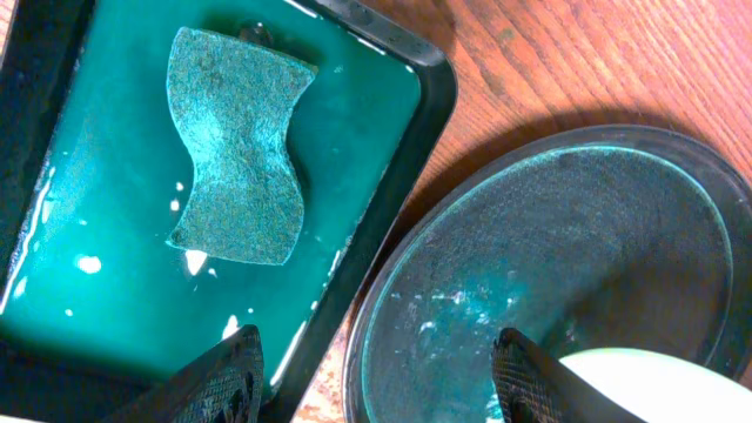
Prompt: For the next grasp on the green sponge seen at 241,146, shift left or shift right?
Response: left

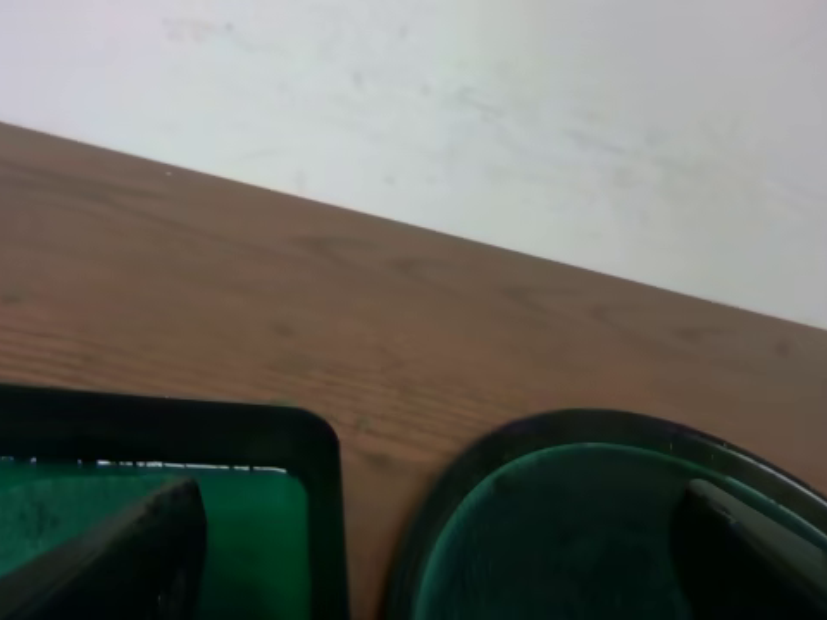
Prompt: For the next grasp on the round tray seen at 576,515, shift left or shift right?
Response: right

